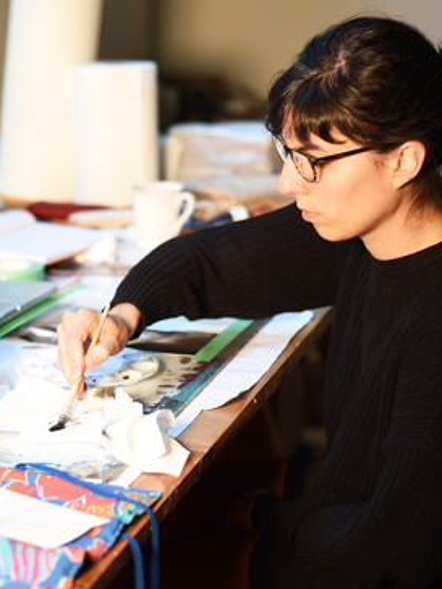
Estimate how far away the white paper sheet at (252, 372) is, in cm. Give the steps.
Endpoints: (294, 312), (188, 424)
Physical size ≈ 20.8 cm
Size in the image = √((294 - 188)² + (424 - 312)²) = 154 px
Focal length ≈ 930 px
Depth = focal length · physical size / size in the image = 930 · 20.8 / 154 = 125.6 cm
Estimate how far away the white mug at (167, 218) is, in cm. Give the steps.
Endpoints: (152, 181), (152, 247)
Physical size ≈ 12.8 cm
Size in the image = 247 - 181 = 66 px
Depth = focal length · physical size / size in the image = 930 · 12.8 / 66 = 180.4 cm
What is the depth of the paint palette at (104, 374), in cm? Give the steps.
Endpoints: (15, 369), (160, 367)
Physical size ≈ 18.6 cm
Size in the image = √((160 - 15)² + (369 - 367)²) = 145 px
Depth = focal length · physical size / size in the image = 930 · 18.6 / 145 = 119.3 cm
